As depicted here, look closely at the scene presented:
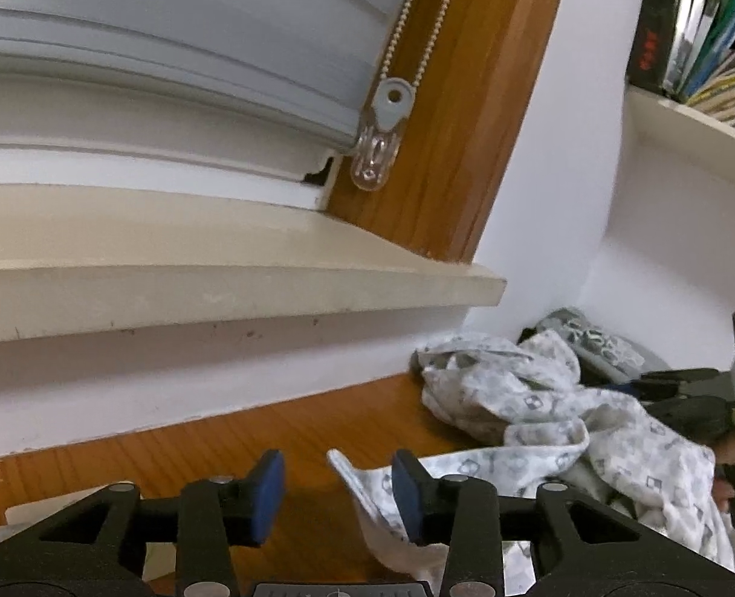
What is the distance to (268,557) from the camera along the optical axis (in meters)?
0.174

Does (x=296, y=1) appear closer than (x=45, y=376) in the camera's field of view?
No

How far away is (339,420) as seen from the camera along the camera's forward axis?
0.987ft

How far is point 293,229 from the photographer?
10.89 inches

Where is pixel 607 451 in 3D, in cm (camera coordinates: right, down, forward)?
(13.9, 8.3, 22.0)

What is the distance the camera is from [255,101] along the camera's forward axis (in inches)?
10.27

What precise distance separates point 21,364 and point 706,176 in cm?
103.4

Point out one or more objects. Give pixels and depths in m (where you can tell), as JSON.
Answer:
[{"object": "patterned white garment", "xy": [540, 421]}, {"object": "wooden tabletop", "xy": [220, 450], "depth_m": 0.229}]

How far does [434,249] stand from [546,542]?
28.0 centimetres

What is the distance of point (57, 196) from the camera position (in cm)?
19.3

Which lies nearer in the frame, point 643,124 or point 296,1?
point 296,1

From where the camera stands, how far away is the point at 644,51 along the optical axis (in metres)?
0.531

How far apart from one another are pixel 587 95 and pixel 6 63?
0.600 m

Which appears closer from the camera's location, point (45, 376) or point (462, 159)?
point (45, 376)

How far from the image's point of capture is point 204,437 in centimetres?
23.3

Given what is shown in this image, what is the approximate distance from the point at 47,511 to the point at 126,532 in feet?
0.405

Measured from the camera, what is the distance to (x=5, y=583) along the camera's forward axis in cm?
4.2

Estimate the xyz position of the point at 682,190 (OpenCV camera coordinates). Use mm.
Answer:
(637, -236, 730)
